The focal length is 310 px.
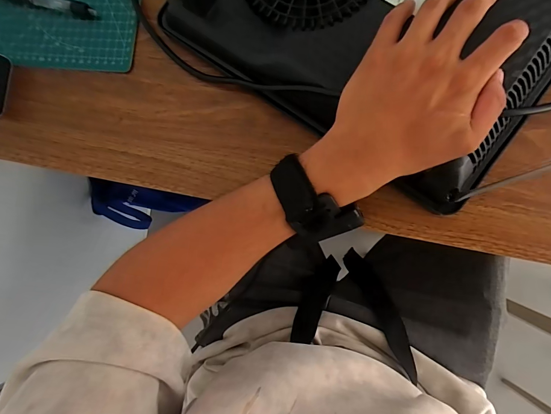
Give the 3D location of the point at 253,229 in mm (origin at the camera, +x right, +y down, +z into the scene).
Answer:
(-16, 15, 217)

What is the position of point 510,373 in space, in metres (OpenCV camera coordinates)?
(0.743, 0.524, 0.967)

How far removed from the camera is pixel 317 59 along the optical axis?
0.26 m

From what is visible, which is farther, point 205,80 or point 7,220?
point 7,220

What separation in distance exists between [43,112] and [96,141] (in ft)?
0.24

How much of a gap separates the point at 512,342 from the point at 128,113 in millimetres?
1249

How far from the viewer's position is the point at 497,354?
99.0cm

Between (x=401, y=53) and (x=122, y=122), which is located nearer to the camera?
(x=401, y=53)

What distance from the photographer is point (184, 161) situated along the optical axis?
0.32 metres

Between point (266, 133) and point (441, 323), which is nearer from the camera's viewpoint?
point (266, 133)

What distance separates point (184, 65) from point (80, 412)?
30.0 cm

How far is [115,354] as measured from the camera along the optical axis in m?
0.20

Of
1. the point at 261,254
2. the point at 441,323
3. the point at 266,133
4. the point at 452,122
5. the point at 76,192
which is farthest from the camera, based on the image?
the point at 76,192

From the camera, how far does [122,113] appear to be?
13.00 inches

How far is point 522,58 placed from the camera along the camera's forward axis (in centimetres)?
22.8

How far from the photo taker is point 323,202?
21.5cm

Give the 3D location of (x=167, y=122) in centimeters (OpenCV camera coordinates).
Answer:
(-11.3, -8.9, 32.4)

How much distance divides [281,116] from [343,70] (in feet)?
0.25

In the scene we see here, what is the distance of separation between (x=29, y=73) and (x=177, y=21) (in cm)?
18.9

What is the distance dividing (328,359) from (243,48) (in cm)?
30.1

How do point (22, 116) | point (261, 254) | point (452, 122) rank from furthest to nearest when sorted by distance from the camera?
1. point (22, 116)
2. point (261, 254)
3. point (452, 122)

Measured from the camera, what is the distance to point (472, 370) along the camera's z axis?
38.5 cm

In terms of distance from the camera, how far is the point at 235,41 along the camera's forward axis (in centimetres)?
28.0
